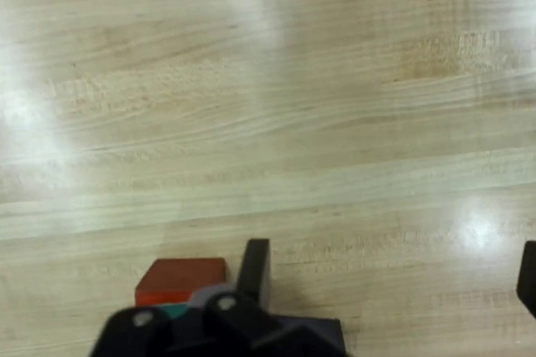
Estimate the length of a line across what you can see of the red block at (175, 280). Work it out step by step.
Physical span: about 5.7 cm
Endpoints: (138, 283), (227, 277)
Span in the image = sqrt((227 - 138)^2 + (283 - 277)^2) = 89 px
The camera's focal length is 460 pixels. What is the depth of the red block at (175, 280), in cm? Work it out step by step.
Depth = focal length * physical span / span in the image = 460 * 5.7 / 89 = 29.5 cm
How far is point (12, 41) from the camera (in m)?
0.29
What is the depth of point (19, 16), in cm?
28.2
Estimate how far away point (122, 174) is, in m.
0.31
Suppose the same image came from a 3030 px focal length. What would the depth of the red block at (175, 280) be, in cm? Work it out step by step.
Depth = focal length * physical span / span in the image = 3030 * 5.7 / 89 = 194.1 cm
